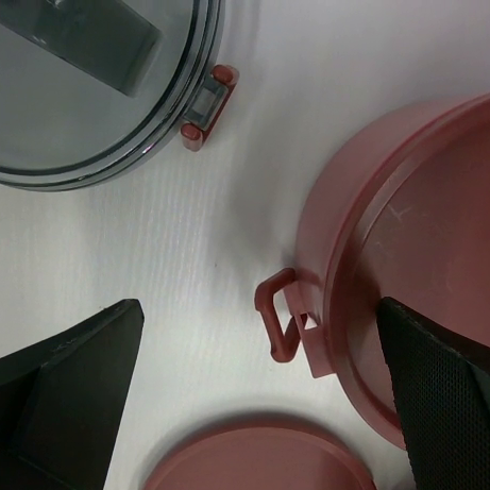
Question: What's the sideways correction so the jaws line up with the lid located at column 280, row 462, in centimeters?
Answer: Right 1.5 centimeters.

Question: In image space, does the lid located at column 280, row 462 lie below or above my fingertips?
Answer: Below.

